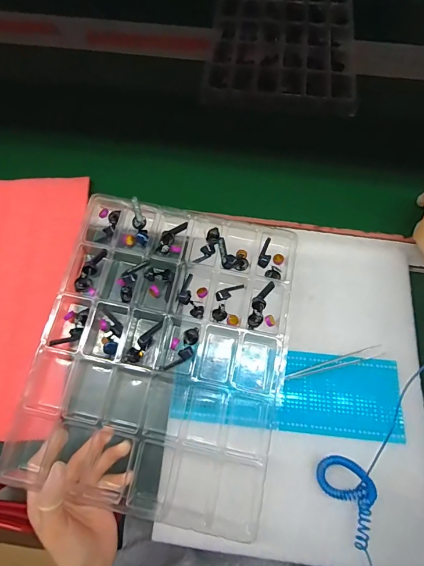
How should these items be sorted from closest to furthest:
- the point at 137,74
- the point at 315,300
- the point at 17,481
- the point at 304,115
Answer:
the point at 17,481 → the point at 315,300 → the point at 304,115 → the point at 137,74

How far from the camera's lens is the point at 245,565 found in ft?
1.239

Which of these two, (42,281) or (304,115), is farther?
(304,115)

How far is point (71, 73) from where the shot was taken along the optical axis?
80.5 cm

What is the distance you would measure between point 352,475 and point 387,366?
12.2cm

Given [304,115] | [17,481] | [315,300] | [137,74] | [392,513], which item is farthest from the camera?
[137,74]

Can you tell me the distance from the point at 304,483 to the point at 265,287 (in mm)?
200

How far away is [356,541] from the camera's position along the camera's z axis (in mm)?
331

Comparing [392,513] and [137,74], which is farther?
[137,74]

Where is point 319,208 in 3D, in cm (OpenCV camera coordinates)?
(19.0, -13.1, 62.9)

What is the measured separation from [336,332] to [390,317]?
64mm

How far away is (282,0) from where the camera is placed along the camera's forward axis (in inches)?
24.53

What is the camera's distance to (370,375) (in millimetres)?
396

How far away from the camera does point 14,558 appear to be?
22.77 inches

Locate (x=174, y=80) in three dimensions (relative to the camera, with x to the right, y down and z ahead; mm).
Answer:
(-86, -464, 804)

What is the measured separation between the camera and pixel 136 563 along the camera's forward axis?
44.5 centimetres

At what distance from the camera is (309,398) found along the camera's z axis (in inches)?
15.24

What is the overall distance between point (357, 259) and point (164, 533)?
0.376 meters

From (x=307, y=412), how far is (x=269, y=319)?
109 millimetres

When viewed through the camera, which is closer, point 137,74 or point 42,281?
point 42,281

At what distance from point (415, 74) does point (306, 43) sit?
184mm

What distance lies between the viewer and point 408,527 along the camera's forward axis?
34.5cm

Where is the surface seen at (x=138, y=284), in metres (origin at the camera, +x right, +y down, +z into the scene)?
(-0.075, 0.002, 0.359)
